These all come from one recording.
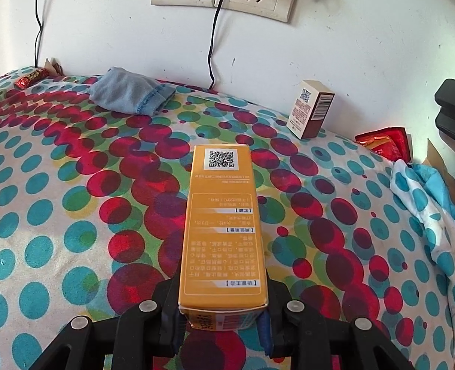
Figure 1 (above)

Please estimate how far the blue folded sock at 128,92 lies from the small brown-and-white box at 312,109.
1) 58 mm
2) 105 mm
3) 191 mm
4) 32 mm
3
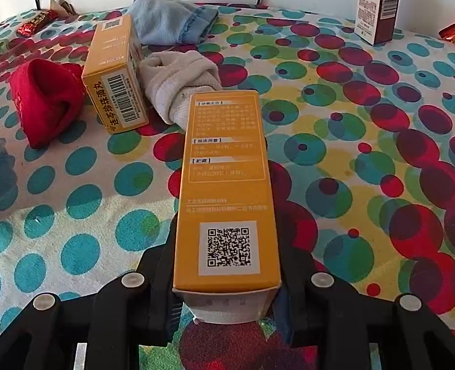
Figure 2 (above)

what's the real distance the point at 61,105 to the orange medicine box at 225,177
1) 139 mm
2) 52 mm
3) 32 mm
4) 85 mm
1
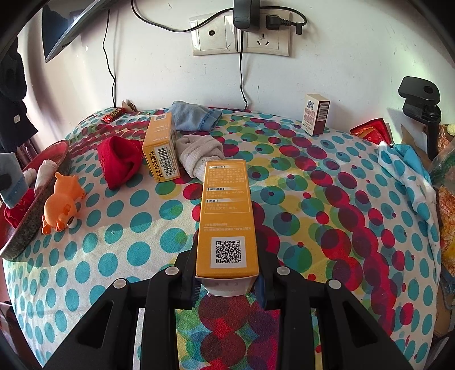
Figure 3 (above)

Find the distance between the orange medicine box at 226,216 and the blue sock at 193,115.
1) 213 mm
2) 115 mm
1
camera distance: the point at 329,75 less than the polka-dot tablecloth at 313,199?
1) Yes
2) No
2
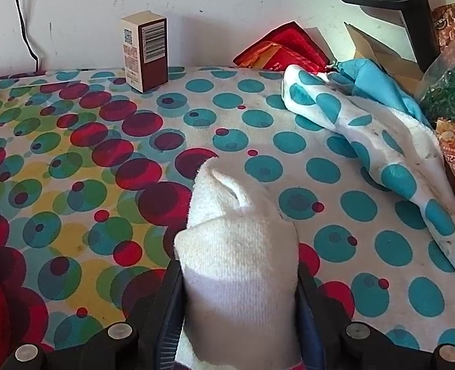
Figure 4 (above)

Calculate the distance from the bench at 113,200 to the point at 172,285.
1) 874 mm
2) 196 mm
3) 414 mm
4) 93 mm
4
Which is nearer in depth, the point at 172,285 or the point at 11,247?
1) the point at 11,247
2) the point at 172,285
2
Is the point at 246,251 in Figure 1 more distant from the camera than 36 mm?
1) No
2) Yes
2
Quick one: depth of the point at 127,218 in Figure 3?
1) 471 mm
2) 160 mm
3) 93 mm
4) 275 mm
2
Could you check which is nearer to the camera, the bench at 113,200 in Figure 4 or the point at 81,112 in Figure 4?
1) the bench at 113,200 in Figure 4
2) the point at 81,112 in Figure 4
1
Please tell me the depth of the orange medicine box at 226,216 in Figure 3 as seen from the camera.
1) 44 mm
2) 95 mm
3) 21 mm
2
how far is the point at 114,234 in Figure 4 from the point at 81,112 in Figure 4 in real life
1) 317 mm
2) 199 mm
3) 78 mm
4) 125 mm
4
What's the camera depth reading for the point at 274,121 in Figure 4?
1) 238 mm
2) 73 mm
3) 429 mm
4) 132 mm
1
